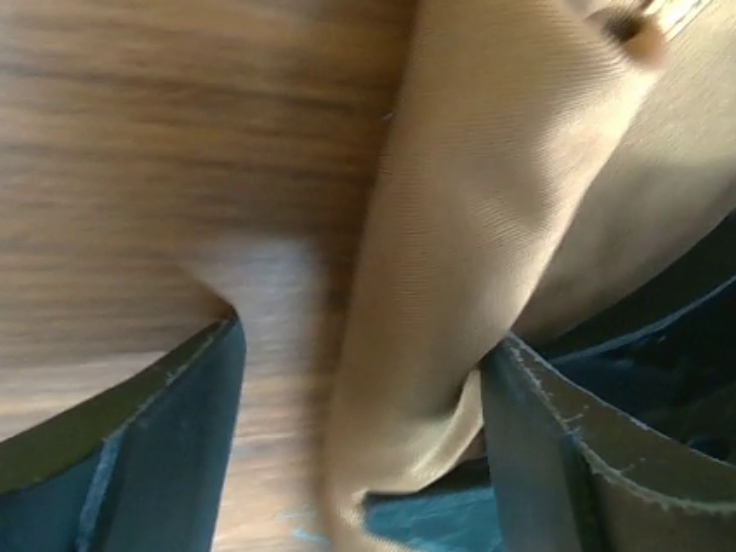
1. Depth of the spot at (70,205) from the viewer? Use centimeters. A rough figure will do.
I'd say 12 cm.
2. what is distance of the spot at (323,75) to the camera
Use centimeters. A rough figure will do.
Roughly 12 cm from the viewpoint.
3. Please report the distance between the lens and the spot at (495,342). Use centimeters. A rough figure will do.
Its depth is about 13 cm.
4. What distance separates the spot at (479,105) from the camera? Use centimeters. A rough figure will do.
About 11 cm from the camera.
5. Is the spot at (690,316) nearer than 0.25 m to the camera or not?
yes
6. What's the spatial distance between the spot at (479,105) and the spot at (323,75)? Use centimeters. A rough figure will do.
That's roughly 3 cm.
